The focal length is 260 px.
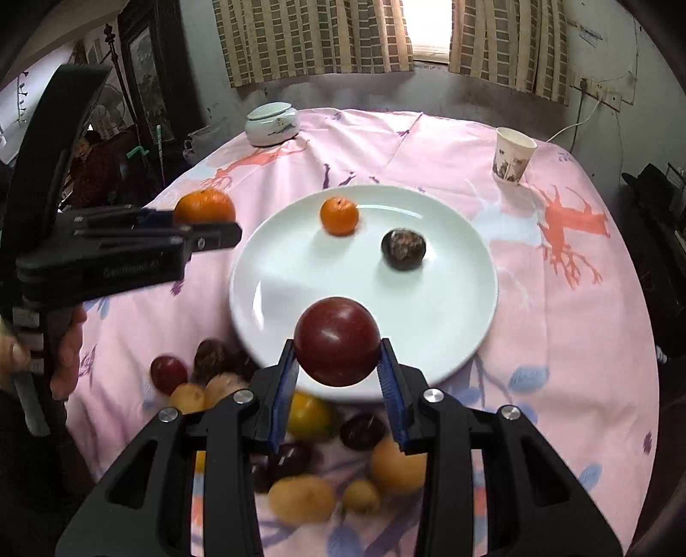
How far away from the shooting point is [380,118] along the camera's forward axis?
552mm

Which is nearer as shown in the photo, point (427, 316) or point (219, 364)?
point (219, 364)

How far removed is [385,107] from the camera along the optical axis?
971 mm

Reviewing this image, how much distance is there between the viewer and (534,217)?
28.3 cm

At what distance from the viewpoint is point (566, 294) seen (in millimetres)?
210

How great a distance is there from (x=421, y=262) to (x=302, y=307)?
0.418 feet

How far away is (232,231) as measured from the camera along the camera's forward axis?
6.22 inches

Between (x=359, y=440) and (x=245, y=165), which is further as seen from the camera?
(x=245, y=165)

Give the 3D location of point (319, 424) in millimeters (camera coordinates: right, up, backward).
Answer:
(-14, -96, -158)

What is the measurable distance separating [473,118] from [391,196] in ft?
3.00

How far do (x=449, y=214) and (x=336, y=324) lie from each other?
8.91 inches

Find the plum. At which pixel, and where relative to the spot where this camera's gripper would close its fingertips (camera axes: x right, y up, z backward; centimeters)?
(338,335), offset (-0.2, 1.4, 2.5)

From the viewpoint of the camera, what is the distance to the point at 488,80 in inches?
23.84

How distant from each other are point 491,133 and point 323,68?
75.9 centimetres

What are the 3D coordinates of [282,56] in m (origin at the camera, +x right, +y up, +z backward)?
(-0.264, 1.037, -0.873)

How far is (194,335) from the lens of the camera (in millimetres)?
247

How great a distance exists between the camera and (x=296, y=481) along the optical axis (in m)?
0.13
